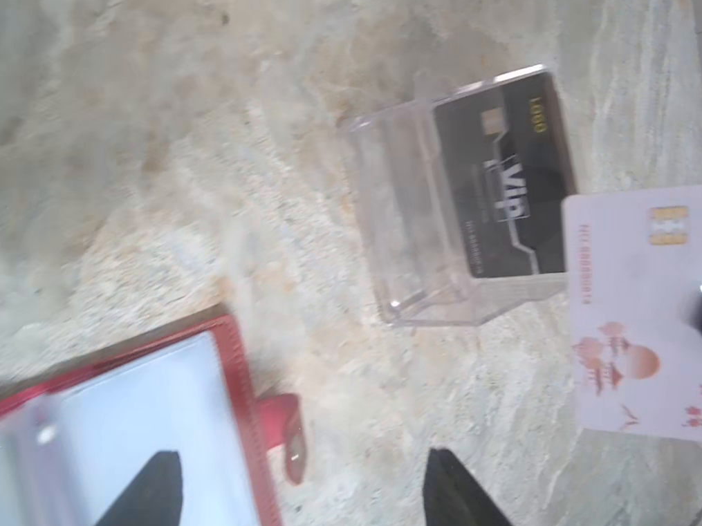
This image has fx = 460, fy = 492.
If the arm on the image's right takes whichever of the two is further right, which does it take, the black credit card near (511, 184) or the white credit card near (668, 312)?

the white credit card

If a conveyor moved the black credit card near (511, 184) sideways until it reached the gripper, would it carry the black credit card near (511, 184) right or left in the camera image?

left

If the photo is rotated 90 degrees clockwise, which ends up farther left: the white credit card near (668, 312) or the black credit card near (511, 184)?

the white credit card

